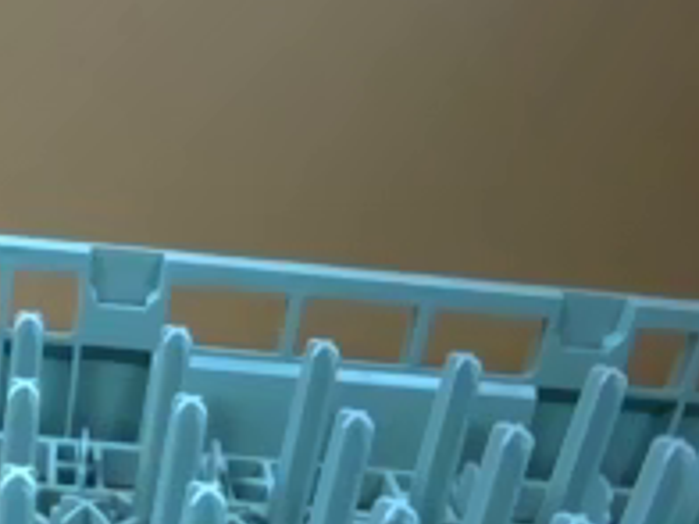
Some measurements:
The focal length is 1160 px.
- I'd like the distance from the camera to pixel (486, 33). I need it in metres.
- Around 0.595 metres.
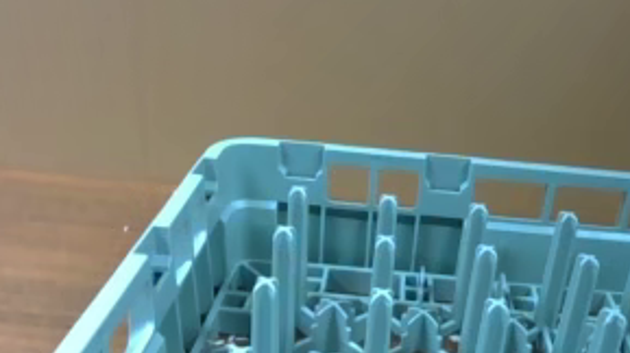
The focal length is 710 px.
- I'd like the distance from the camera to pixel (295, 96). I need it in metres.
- Around 0.596 metres.
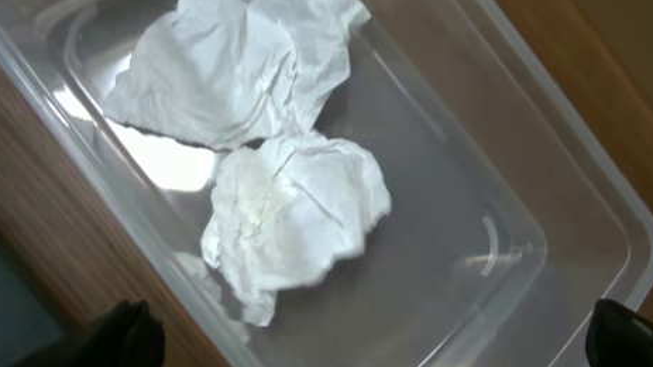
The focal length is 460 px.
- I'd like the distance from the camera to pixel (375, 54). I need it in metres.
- Around 0.308 metres.
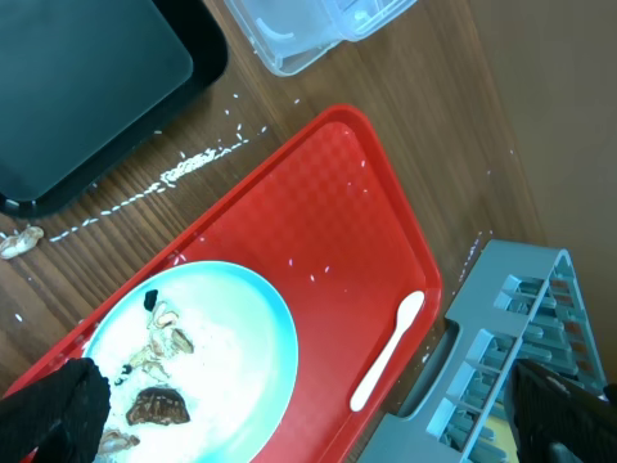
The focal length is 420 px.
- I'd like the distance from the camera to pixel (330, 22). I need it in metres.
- Around 0.291 metres.
